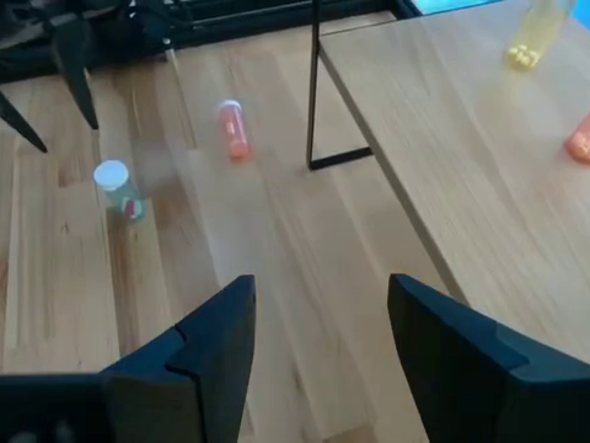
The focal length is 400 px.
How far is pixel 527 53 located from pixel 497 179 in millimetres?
110

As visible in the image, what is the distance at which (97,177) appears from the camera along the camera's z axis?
0.326 metres

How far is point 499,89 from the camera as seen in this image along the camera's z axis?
26.1cm

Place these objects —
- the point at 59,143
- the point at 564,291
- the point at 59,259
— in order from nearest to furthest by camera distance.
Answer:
the point at 564,291, the point at 59,259, the point at 59,143

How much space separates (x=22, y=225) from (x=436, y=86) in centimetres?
37.7

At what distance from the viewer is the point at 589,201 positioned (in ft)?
0.711

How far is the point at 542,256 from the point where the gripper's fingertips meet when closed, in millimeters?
146

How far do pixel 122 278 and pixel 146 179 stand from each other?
108mm

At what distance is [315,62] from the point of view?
30.4 cm

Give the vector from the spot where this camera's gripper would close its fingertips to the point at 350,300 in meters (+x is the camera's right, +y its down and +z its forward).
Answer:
(0.038, 0.049, 0.229)

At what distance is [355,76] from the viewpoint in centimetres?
26.6

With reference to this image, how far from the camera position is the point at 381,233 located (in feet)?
1.221

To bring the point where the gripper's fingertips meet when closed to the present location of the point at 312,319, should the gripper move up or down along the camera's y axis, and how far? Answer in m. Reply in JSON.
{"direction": "down", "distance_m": 0.062}

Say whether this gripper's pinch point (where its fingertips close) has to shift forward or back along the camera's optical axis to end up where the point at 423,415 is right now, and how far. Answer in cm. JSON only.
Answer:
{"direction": "back", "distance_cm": 2.3}

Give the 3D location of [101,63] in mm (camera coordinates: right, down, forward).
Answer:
(-233, -190, 473)

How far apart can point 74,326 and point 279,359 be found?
170 millimetres

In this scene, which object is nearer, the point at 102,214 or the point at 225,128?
the point at 102,214

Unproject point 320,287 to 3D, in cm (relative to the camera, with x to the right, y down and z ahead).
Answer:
(2.2, 5.7, 34.4)

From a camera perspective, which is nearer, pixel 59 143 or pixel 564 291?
pixel 564 291

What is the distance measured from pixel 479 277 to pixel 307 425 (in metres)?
0.175

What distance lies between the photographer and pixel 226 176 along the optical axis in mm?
403

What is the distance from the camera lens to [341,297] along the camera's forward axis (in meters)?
0.340

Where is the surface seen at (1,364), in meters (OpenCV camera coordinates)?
(-0.229, 0.112, 0.305)

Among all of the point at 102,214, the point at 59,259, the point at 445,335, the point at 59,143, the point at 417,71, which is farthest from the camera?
the point at 59,143

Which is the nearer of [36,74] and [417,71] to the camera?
[417,71]

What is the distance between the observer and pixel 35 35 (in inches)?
11.25

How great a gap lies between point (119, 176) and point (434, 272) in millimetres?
282
